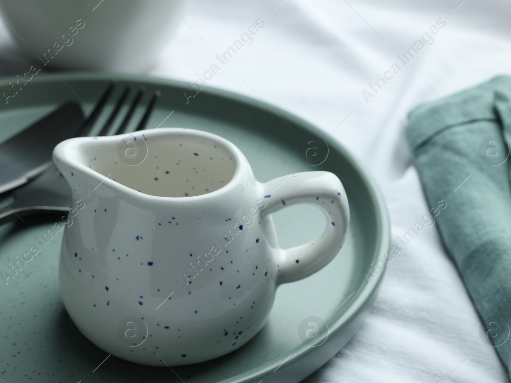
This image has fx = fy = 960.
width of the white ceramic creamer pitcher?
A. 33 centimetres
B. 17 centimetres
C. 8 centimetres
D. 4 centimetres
C.
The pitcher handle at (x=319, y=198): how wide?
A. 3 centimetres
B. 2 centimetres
A.
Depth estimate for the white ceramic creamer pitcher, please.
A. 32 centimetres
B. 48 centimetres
A.
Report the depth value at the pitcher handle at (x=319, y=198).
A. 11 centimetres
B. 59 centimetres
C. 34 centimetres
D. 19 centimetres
C.
